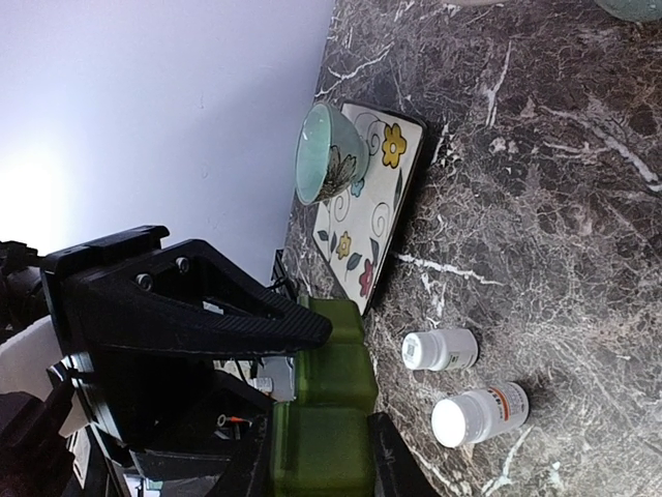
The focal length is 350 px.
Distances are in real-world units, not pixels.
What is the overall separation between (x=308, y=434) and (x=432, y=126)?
292 millimetres

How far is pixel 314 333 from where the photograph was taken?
0.104 metres

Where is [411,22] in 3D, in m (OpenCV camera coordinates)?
(0.100, -0.253, 0.331)

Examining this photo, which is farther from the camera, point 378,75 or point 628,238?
point 378,75

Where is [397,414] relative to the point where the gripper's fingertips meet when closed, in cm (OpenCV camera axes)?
(7.4, 10.9, 22.1)

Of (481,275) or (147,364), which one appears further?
(481,275)

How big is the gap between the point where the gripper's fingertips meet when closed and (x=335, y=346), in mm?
26

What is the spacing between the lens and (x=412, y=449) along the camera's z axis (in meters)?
0.284

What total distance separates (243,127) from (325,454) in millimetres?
677

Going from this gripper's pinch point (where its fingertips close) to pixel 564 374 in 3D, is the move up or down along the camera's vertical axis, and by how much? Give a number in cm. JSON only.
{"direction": "down", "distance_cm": 2.0}

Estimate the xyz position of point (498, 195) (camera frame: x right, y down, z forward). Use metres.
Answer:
(0.124, -0.038, 0.226)

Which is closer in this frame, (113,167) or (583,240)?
(583,240)

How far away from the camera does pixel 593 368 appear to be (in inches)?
5.70

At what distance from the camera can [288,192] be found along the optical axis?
0.748 meters

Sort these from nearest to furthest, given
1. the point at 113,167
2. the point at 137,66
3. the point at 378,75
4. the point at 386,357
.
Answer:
the point at 386,357
the point at 378,75
the point at 137,66
the point at 113,167

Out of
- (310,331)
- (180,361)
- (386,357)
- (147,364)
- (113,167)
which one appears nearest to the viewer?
(310,331)

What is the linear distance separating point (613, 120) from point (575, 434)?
17.5cm

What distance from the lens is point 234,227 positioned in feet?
2.487

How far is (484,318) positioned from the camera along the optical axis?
0.753 feet

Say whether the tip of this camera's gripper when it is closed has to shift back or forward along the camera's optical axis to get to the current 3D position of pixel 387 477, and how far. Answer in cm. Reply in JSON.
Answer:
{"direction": "back", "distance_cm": 3.0}

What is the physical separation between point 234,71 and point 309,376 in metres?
0.666

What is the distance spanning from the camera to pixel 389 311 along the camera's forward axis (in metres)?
0.350

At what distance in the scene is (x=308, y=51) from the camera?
0.628m

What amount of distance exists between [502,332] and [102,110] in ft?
2.419

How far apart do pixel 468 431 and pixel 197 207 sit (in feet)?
2.218

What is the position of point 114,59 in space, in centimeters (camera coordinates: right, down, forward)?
(-40.2, -36.8, 54.0)

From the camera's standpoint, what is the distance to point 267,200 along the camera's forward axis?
0.749m
